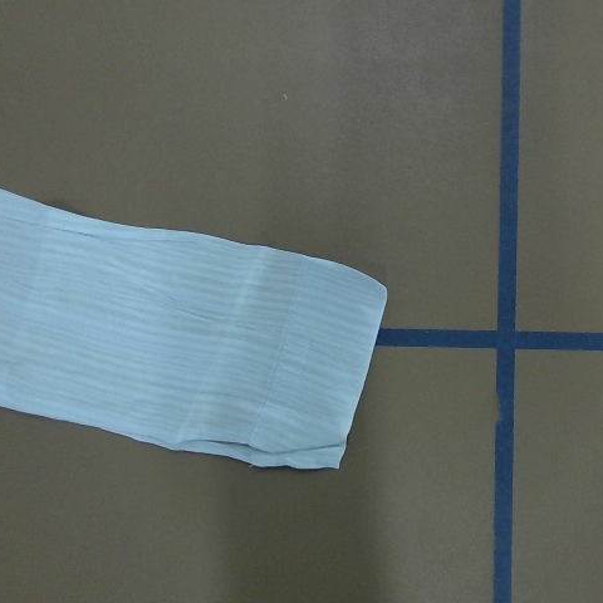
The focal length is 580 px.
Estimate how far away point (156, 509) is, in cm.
33.2
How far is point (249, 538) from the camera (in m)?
0.33
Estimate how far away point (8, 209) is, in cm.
34.3
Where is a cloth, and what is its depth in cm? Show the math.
Position in the image: (176, 339)
Edge pixels: (129, 436), (177, 232)
Apparent size = √((177 - 129)² + (436 - 232)²) = 210 px
Physical size ≈ 12.1 cm
Distance from the camera = focal length · physical size / apparent size = 580 · 12.1 / 210 = 33.4 cm
